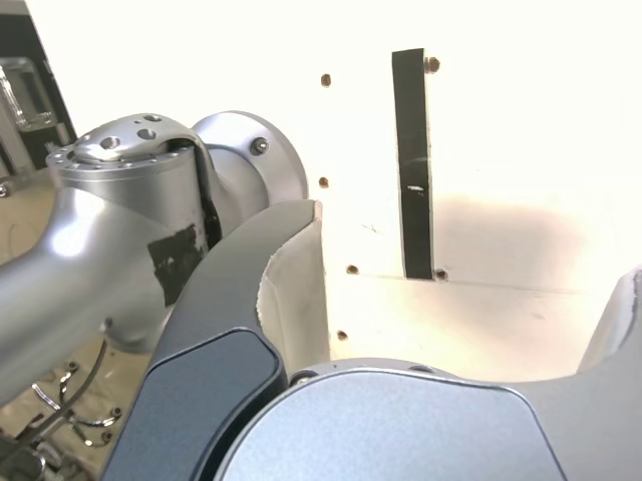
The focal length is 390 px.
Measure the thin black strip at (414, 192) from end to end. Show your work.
Real span ~ 14.8 cm
Endpoints: (407, 50), (419, 278)
Span in pixels = sqrt((419 - 407)**2 + (278 - 50)**2) = 228 px
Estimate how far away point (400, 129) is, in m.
0.239
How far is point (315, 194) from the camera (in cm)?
28.1
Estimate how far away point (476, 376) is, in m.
0.300
